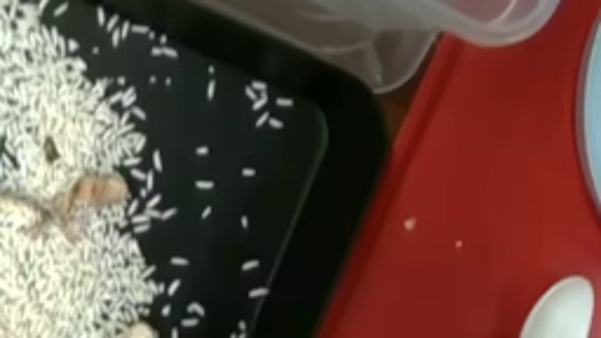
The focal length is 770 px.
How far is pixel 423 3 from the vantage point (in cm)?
20.2

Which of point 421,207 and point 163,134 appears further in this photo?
point 421,207

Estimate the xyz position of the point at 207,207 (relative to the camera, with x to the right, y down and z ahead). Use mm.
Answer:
(-36, 15, 294)

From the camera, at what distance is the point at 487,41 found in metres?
0.209

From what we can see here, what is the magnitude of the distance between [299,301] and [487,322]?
0.088 m

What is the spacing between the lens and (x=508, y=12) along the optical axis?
20.9 centimetres

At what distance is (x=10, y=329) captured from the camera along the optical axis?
0.911 feet

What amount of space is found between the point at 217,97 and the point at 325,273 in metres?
0.078

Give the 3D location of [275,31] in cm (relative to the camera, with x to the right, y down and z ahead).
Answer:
(-1.0, -5.4, 29.5)

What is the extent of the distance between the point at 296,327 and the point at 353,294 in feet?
0.103

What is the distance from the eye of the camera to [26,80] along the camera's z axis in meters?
0.273

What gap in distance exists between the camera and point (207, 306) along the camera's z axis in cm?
29.7

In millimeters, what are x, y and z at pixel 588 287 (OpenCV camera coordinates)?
(126, 52, 338)

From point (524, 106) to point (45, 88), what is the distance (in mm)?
195

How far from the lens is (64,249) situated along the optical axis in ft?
0.919

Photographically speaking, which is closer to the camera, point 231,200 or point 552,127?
point 231,200

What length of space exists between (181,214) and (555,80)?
169mm

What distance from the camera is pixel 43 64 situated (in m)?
0.274

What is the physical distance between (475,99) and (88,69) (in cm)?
15.7

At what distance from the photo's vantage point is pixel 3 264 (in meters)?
0.275

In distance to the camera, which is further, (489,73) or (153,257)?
(489,73)
